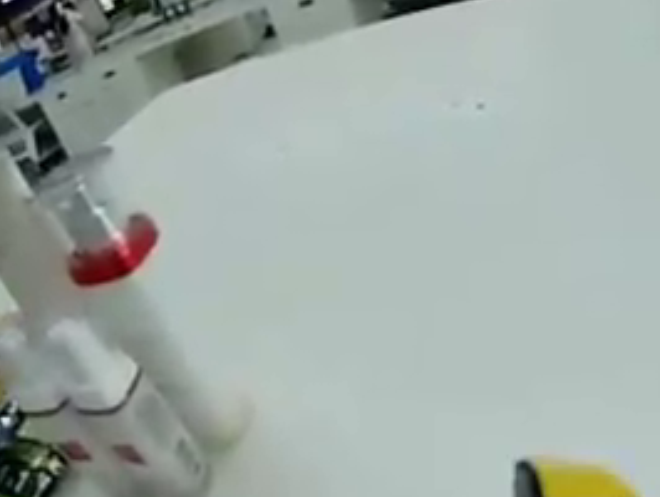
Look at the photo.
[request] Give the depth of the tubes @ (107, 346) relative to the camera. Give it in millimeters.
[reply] The depth is 199 millimeters.
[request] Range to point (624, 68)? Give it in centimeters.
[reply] It's about 49.5 centimeters away.
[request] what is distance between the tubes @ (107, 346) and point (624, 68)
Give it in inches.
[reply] They're about 22.6 inches apart.
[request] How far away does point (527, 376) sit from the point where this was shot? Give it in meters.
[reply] Looks like 0.246 meters.
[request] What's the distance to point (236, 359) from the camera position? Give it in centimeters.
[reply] It's roughly 32.4 centimeters from the lens.
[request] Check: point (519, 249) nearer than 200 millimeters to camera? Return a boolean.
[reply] false
